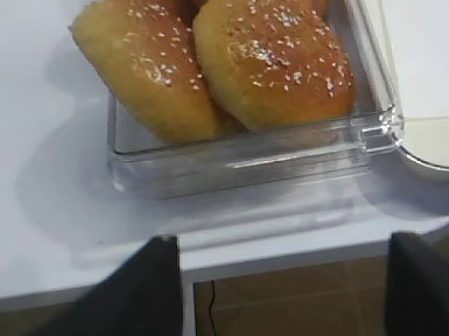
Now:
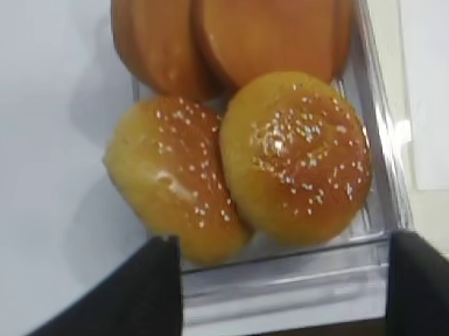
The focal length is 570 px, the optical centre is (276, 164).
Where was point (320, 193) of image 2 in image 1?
[297, 73]
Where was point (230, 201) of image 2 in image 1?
[201, 75]
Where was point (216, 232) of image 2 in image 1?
[184, 97]
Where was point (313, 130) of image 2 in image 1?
[290, 20]
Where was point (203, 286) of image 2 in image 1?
[169, 217]
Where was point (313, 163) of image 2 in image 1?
[290, 45]
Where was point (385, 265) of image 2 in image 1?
[371, 193]
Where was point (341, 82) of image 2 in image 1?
hidden
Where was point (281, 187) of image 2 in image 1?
[255, 58]
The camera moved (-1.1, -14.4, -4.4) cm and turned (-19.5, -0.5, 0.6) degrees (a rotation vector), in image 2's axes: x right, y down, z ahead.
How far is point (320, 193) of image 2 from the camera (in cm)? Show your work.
In image 1: (297, 73)
Lens distortion: small
Without the rotation = (297, 73) rotated by (19.5, 0.5, -0.6) degrees = (303, -147)
Disparity in y = -147 - 193 = -340 px
Pixels from centre = -147 - 164 = -311 px
Depth = (focal length * move down - pixels from centre * move ahead) / disparity = (570 * (-14.4) - (-311) * (-4.4)) / (-340) = (-8208 - 1368.4) / (-340) = -9576.4 / (-340) = 28.2 cm
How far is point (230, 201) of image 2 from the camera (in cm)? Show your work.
In image 1: (201, 75)
Lens distortion: small
Without the rotation = (201, 75) rotated by (19.5, 0.5, -0.6) degrees = (195, -143)
Disparity in y = -143 - 201 = -344 px
Pixels from centre = -143 - 164 = -307 px
Depth = (focal length * move down - pixels from centre * move ahead) / disparity = (570 * (-14.4) - (-307) * (-4.4)) / (-344) = (-8208 - 1350.8) / (-344) = -9558.8 / (-344) = 27.8 cm
